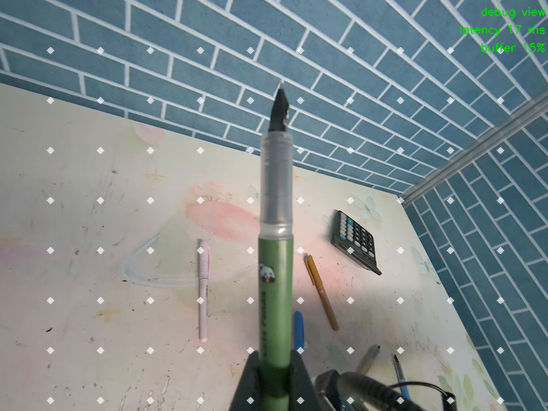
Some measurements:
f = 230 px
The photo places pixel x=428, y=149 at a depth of 27.7 inches.
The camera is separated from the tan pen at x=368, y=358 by 16.0 inches.
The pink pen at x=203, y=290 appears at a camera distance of 13.2 inches.
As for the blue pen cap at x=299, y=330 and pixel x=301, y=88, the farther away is pixel x=301, y=88.
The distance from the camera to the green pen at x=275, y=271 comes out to 2.9 inches.
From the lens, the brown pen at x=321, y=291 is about 17.2 inches away.
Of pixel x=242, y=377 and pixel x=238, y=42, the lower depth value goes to pixel x=242, y=377.
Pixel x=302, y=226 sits 20.4 inches from the camera.
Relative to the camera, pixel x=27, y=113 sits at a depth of 14.4 inches.
